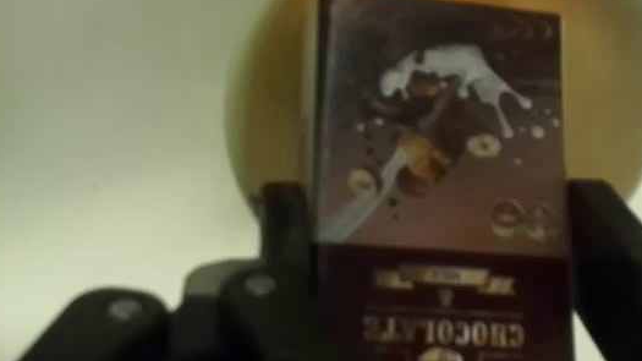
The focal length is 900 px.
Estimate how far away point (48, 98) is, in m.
0.193
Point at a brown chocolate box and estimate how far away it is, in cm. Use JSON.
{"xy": [431, 74], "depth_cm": 15.1}
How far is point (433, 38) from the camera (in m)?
0.153
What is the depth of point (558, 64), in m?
0.155
